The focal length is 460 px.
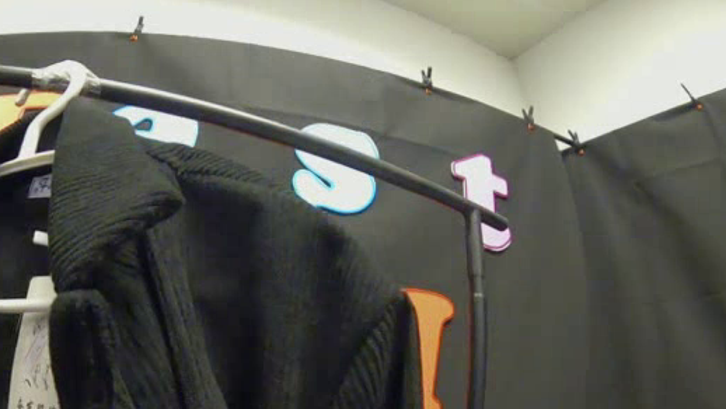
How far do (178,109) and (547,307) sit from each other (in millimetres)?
1096

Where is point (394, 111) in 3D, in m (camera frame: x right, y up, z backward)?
(0.101, 0.294, -1.235)

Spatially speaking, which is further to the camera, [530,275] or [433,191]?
[530,275]

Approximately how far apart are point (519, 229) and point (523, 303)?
9.15 inches

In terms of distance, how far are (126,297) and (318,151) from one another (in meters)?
0.276

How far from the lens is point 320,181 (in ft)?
3.368

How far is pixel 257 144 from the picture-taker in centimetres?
101.6

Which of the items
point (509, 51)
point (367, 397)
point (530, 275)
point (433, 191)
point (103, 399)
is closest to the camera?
point (103, 399)

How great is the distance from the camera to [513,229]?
1202 mm

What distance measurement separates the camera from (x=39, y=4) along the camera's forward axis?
1359mm

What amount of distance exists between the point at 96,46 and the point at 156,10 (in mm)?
740

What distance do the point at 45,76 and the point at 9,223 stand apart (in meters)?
0.130

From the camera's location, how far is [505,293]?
1.086m

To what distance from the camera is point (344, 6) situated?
2018mm

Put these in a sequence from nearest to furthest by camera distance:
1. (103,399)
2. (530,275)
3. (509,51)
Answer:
(103,399), (530,275), (509,51)

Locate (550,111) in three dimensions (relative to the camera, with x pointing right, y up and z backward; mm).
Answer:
(1031, 617, -2232)

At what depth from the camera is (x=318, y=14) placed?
6.237 ft

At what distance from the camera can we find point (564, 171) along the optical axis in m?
1.439

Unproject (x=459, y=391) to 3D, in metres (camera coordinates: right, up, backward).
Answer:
(0.237, -0.440, -0.905)

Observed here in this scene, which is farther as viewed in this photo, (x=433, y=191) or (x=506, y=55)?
(x=506, y=55)

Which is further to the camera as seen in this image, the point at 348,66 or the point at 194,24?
the point at 194,24

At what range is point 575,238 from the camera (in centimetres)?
130.5

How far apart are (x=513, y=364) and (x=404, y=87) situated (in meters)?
0.888
